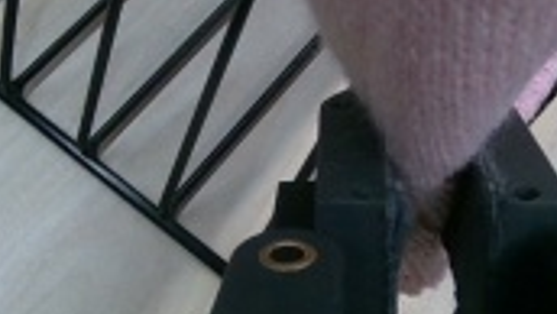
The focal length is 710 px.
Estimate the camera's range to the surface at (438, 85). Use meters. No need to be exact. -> 0.08 meters
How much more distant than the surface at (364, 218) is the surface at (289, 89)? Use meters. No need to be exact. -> 0.16 meters
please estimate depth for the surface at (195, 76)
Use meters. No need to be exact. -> 0.24 meters
